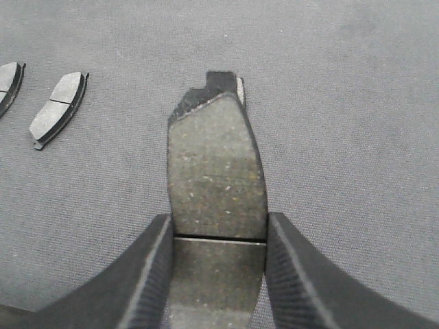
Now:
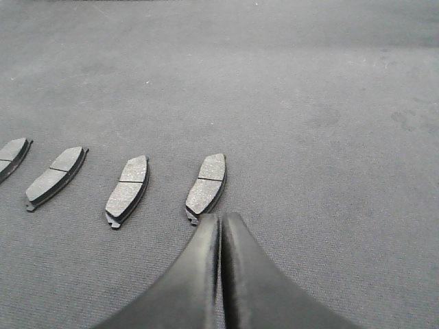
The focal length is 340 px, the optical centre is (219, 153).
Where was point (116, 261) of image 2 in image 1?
[136, 203]
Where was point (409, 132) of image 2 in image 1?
out of view
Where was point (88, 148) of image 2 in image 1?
[87, 72]
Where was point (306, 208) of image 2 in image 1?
[335, 142]
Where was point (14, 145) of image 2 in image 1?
[6, 72]
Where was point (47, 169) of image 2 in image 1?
[47, 101]
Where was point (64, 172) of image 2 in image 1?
[67, 104]
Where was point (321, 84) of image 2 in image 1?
out of view
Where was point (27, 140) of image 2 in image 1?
[19, 64]
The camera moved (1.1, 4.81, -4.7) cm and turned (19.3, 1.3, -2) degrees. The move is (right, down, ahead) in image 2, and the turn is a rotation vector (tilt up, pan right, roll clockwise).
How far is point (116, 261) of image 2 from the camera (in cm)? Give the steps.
Same point in image 1: (136, 203)
Lens distortion: small
With the camera's turn undone = (136, 203) rotated by (-19.3, -1.3, 2) degrees = (113, 328)
Shift in y = 328 - 261 = 67 px
Pixels from centre = 328 - 153 = 175 px
Depth = (focal length * move down - pixels from centre * move ahead) / shift = (340 * 4.81 - 175 * (-4.7)) / 67 = (1635.4 - (-822.5)) / 67 = 2457.9 / 67 = 36.7 cm
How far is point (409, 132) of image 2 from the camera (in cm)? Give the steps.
Same point in image 1: out of view, so can't triangulate
Depth by eye: about 46.8 cm
